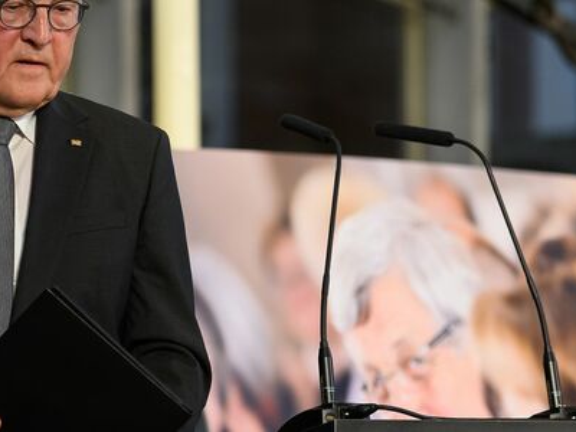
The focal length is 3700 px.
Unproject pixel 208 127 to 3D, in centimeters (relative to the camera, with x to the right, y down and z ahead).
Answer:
(-29, -32, 1322)

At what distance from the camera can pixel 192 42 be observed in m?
12.9

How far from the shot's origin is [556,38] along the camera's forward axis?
48.7 ft

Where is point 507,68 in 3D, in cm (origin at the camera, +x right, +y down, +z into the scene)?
(93, -63, 1575)

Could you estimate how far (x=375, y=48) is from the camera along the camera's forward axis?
14676mm

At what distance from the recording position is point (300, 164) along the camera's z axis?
29.3 ft

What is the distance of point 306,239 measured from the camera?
8.83 metres

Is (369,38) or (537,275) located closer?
(537,275)

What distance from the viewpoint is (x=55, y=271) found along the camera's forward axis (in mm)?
4724

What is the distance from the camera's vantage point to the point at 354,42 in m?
14.4

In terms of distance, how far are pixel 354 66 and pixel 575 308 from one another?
4.85 meters

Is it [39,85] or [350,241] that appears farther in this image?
[350,241]

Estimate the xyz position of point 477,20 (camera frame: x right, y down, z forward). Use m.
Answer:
(0.78, -0.80, 15.20)

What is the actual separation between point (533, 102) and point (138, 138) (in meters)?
11.0

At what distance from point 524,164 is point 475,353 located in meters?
6.77

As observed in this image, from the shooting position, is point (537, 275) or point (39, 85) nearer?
point (39, 85)

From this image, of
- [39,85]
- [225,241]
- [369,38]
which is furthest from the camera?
[369,38]

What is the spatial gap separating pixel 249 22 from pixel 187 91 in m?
0.87

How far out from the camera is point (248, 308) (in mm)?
8445

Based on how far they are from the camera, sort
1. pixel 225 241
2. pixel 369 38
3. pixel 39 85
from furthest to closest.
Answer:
pixel 369 38 > pixel 225 241 > pixel 39 85

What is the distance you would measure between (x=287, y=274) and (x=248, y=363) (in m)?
0.37

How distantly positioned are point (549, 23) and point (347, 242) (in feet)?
19.5

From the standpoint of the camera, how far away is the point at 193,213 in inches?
328
